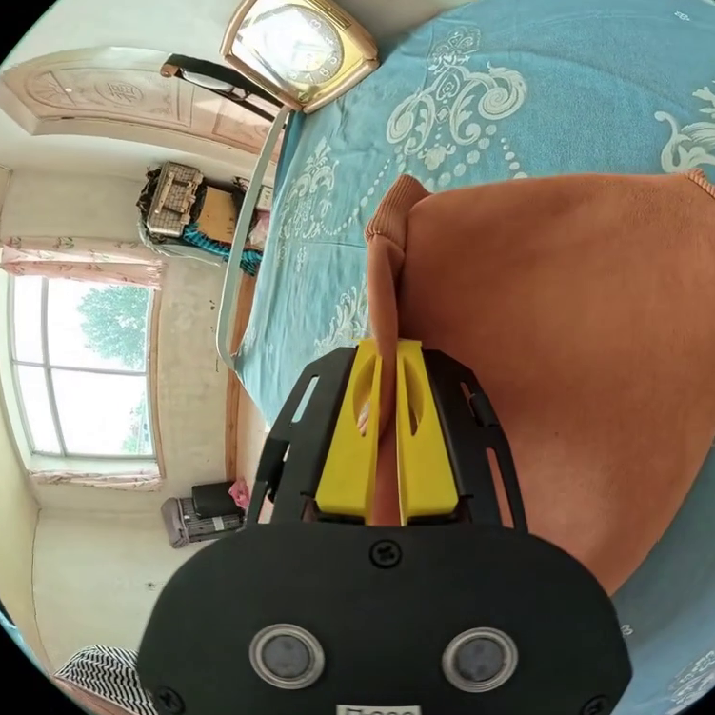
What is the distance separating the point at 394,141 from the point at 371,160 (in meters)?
0.069

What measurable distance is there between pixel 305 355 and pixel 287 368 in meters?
0.112

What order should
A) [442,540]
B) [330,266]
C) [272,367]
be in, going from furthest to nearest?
[272,367], [330,266], [442,540]

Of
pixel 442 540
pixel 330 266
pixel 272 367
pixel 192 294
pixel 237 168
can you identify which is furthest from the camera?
pixel 192 294

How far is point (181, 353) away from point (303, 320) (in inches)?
138.70

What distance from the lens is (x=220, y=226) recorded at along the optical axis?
7.817 feet

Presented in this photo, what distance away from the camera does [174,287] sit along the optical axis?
9.785 ft

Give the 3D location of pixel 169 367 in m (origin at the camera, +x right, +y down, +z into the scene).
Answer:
(-2.640, 0.148, 3.262)

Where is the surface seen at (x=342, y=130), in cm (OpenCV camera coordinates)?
(-6.0, -62.3, 58.0)

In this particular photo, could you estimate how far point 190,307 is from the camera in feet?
10.474

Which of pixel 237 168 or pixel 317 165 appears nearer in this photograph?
pixel 317 165

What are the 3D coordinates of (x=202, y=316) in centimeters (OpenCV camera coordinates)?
(-213.8, -53.9, 332.3)

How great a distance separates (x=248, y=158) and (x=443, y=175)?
2371 millimetres

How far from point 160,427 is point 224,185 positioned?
3407 millimetres

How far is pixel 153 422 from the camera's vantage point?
330.1cm

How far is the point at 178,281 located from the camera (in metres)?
2.978

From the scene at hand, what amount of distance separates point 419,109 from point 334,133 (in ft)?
1.161

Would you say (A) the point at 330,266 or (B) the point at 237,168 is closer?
(A) the point at 330,266

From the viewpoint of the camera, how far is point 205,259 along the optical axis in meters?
2.566

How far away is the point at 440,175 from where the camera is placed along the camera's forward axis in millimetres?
340

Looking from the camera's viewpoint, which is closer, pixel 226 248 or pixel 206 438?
pixel 226 248

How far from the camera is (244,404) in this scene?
144.28 inches

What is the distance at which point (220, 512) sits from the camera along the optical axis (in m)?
3.843
